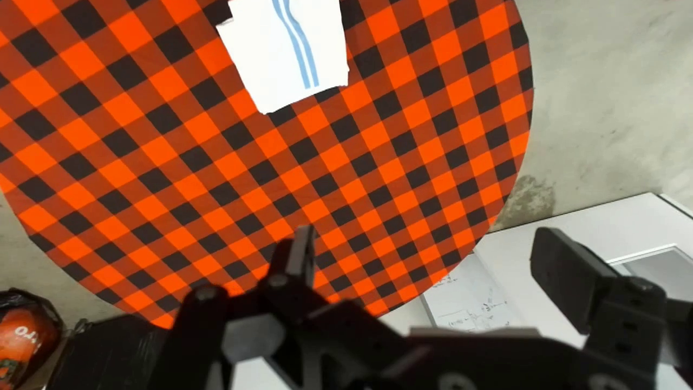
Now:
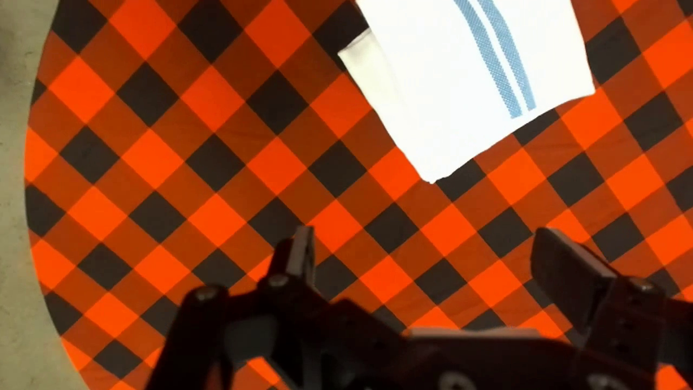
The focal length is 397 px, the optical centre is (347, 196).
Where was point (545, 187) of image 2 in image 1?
[328, 130]
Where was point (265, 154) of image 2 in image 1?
[161, 74]
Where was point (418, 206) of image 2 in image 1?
[255, 125]
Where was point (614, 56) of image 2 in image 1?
[371, 66]
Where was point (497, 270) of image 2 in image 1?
[298, 172]
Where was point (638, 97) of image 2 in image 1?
[381, 91]
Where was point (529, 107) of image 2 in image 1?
[315, 83]
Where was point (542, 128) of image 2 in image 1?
[330, 96]
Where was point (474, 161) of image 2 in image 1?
[290, 107]
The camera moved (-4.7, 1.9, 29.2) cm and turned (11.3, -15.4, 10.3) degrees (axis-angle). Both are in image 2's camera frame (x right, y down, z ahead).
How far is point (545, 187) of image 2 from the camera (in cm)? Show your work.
Same point in image 1: (328, 130)
Lens distortion: small
Corrected for the turn = (328, 130) rotated by (-11.3, 15.4, -10.3) degrees = (431, 203)
Parallax in x = 431 - 545 = -114 px
Pixels from centre = 431 - 347 = 84 px
Depth = (focal length * move right - pixels from centre * move ahead) / parallax = (397 * (-4.7) - 84 * 29.2) / (-114) = (-1865.9 - 2452.8) / (-114) = -4318.7 / (-114) = 37.9 cm
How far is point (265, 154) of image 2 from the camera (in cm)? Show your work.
Same point in image 1: (161, 74)
Lens distortion: small
Corrected for the turn = (161, 74) rotated by (-11.3, 15.4, -10.3) degrees = (273, 184)
Parallax in y = 184 - 154 = 30 px
Pixels from centre = 184 - 196 = -12 px
Depth = (focal length * move down - pixels from centre * move ahead) / parallax = (397 * 1.9 - (-12) * 29.2) / 30 = (754.3 - (-350.4)) / 30 = 1104.7 / 30 = 36.8 cm
